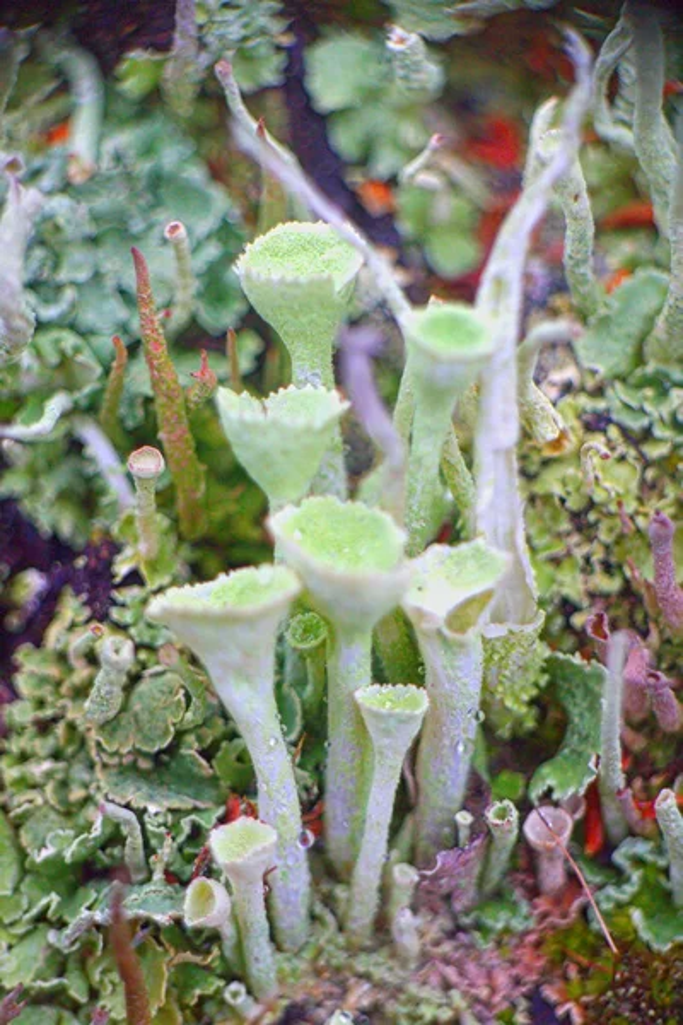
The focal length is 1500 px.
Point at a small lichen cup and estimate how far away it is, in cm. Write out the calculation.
Pixel: (250, 702)
Edge pixels: (222, 576), (304, 938)
Size in the image = √((304 − 222)² + (938 − 576)²) = 371 px
Physical size ≈ 1.8 cm
Distance = focal length × physical size / size in the image = 1500 × 1.8 / 371 = 7.3 cm
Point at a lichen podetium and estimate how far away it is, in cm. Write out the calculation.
Pixel: (169, 410)
Edge pixels: (135, 250), (197, 537)
Size in the image = √((197 − 135)² + (537 − 250)²) = 294 px
Physical size ≈ 1.9 cm
Distance = focal length × physical size / size in the image = 1500 × 1.9 / 294 = 9.7 cm
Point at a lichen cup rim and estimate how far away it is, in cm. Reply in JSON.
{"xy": [226, 602], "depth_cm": 7.1}
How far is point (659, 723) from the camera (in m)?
0.090
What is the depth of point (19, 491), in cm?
10.3
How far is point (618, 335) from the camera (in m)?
0.105
